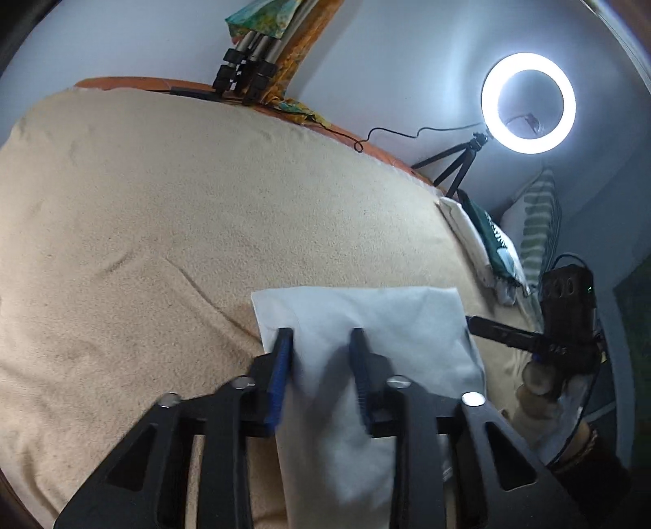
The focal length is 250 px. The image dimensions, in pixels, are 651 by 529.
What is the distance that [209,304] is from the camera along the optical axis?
120 mm

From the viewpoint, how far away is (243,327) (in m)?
0.12

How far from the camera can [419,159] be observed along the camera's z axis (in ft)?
1.60

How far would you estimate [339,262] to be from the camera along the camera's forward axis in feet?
0.62

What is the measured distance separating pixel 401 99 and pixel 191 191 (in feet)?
1.30

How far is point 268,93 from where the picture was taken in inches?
10.70

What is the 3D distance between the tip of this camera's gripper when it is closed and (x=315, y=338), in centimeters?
0.5

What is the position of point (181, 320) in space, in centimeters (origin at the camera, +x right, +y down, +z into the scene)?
(-6.8, 2.6, 10.7)

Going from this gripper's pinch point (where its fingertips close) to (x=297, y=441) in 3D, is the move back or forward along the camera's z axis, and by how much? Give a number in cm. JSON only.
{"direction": "back", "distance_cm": 3.1}

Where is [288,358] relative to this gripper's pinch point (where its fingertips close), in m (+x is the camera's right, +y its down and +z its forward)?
(-0.014, 0.006, -0.024)

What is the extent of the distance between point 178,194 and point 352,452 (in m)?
0.19

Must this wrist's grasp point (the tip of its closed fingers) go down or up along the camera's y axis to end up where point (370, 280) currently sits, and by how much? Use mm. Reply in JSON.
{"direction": "up", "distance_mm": 25}

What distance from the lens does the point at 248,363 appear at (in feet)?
0.38

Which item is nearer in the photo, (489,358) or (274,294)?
(274,294)

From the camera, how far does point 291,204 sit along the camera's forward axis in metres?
0.20

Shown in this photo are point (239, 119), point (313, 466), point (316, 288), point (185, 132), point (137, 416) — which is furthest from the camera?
point (239, 119)

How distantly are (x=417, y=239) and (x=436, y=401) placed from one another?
24.8 cm

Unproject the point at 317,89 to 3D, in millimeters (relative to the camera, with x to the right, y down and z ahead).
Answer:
(-3, -285, 322)

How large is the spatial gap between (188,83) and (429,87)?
40.0cm

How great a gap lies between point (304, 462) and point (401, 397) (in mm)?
67

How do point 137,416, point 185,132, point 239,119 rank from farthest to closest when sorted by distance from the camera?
point 239,119, point 185,132, point 137,416

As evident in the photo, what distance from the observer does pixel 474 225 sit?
0.36 metres

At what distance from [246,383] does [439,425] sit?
6.6 centimetres

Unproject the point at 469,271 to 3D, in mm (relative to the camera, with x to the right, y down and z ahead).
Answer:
(237, 4, 343)

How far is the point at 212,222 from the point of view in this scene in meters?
0.15

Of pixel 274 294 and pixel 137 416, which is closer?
pixel 137 416

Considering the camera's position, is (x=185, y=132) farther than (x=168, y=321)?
Yes
